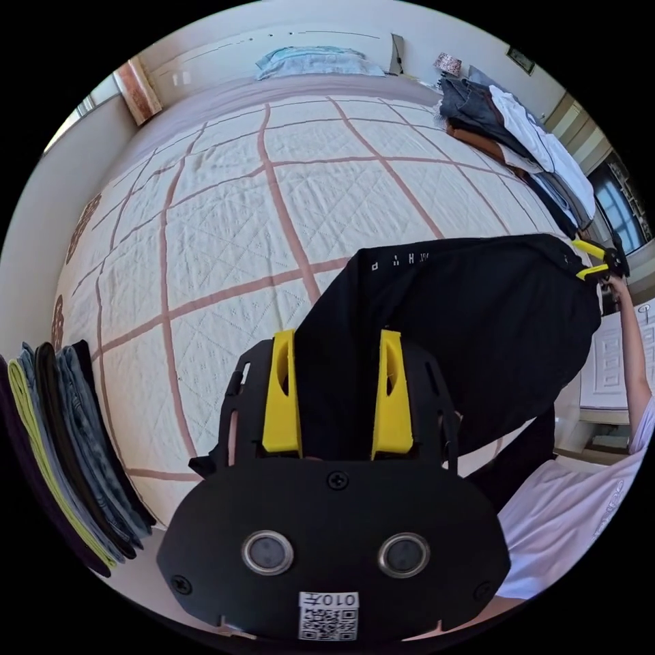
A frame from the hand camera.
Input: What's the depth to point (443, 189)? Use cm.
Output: The depth is 22.8 centimetres.
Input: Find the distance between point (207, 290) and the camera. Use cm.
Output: Roughly 18.9 centimetres from the viewpoint.
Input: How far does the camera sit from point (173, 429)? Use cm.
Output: Looks like 15.9 centimetres.
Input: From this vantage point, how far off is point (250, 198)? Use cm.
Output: Looks like 20.8 centimetres.
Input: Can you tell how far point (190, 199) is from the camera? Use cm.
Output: Around 20.7 centimetres.
